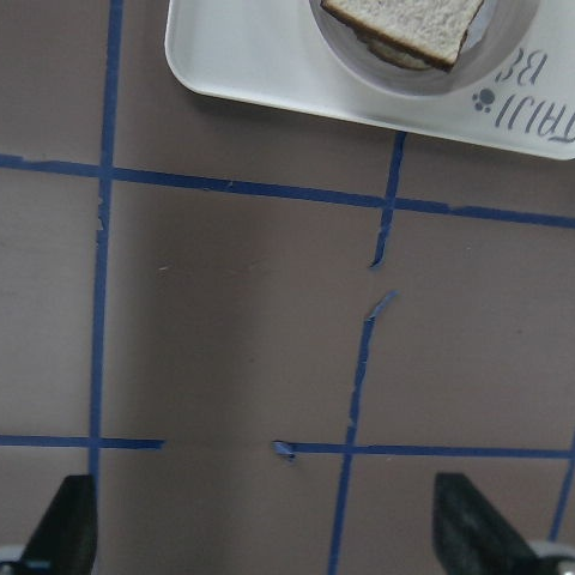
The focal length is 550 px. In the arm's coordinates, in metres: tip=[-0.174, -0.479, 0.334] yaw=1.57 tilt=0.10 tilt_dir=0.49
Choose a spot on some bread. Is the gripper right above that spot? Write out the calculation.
Bread: at (422, 29)
Spot straight below the gripper: (212, 281)
Gap right in the picture: about 0.147 m
Gap up in the picture: about 0.192 m
Picture right, in the arm's axes = (cos(yaw), sin(yaw)) = (cos(1.57), sin(1.57)) = (0.001, 1.000)
Picture up, in the arm's axes = (-sin(yaw), cos(yaw)) = (-1.000, 0.001)
Move = gap right * picture right + gap up * picture up = 0.147 * (0.001, 1.000) + 0.192 * (-1.000, 0.001) = (-0.192, 0.147) m
Goal = tip + move = (-0.174, -0.479) + (-0.192, 0.147) = (-0.366, -0.332) m
Distance to move = sqrt((-0.192)^2 + 0.147^2) = 0.242 m
Lined up (within 0.02 m)? 0.242 >= 0.02, so no
